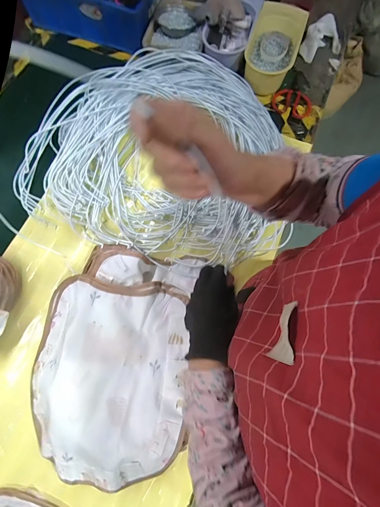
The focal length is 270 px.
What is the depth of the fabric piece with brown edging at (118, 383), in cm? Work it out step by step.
Edges: (110, 285), (110, 492)
Physical size ~ 41.6 cm
Apparent size = 492 - 285 = 207 px
Depth = focal length * physical size / apparent size = 270 * 41.6 / 207 = 54.3 cm
